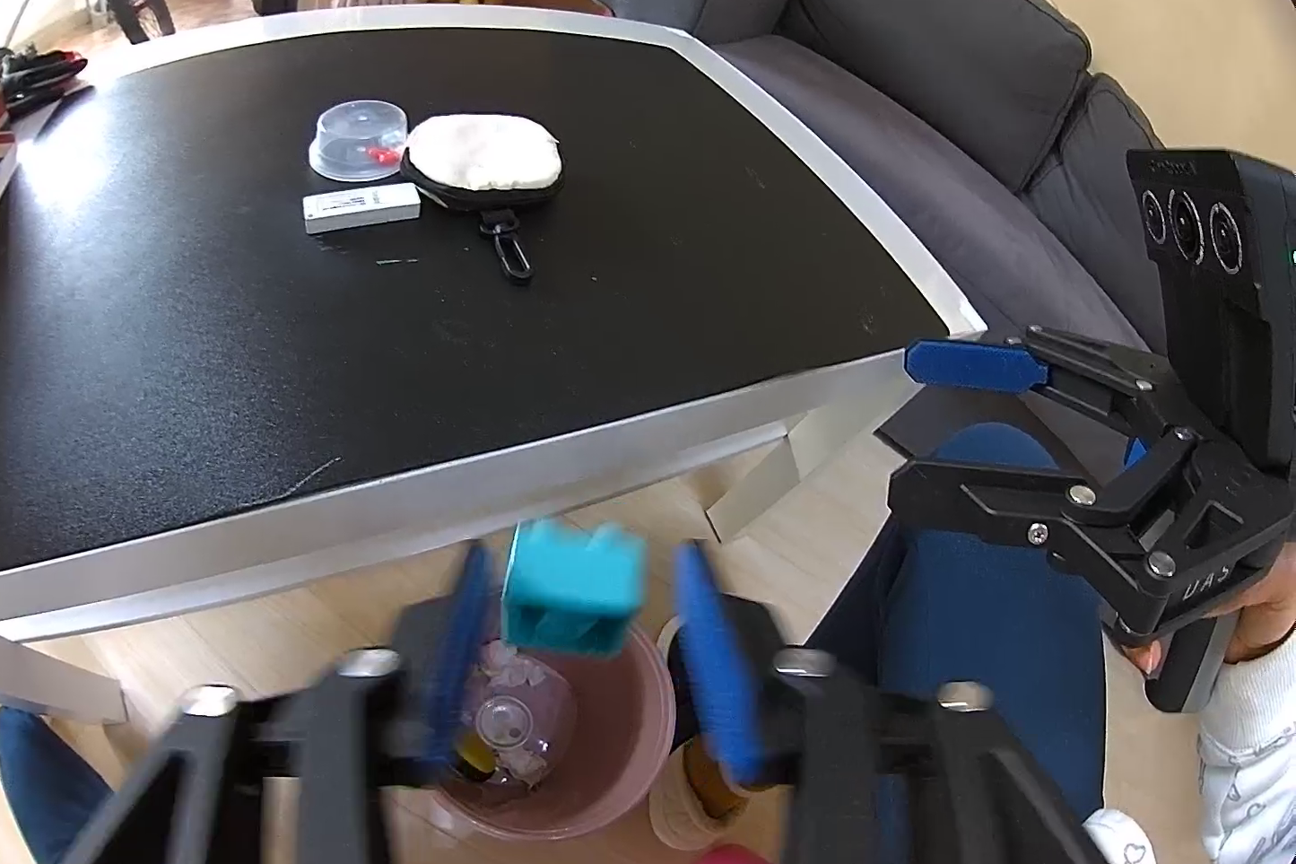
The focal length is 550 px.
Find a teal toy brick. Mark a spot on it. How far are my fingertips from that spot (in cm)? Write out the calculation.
Where the fingertips would meet: at (583, 568), depth ≈ 13.1 cm
Teal toy brick: at (570, 586), depth ≈ 10.4 cm
Ahead = object depth - fingertip depth = 10.4 - 13.1 = -2.7 cm
Right of the fingertips ≈ -0.2 cm
Down from the fingertips ≈ -0.3 cm
Distance = sqrt(ahead^2 + right^2 + down^2) = sqrt((-2.7)^2 + (-0.2)^2 + (-0.3)^2) = 2.7 cm
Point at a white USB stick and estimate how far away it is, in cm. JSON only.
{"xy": [391, 202], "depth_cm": 23.7}
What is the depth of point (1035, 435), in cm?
67.0
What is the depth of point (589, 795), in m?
0.394
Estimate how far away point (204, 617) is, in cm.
48.5
